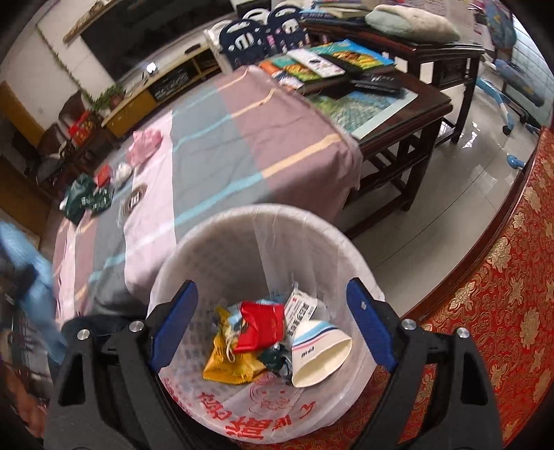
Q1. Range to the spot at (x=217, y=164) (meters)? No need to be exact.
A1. 0.34 m

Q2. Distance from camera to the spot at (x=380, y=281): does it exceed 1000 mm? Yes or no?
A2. No

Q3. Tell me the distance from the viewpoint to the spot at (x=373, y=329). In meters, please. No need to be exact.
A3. 0.08 m

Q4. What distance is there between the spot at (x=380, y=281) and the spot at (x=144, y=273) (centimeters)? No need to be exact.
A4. 63 cm

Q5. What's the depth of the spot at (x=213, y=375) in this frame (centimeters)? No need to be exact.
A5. 24 cm

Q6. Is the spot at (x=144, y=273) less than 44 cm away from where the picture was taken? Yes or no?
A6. Yes

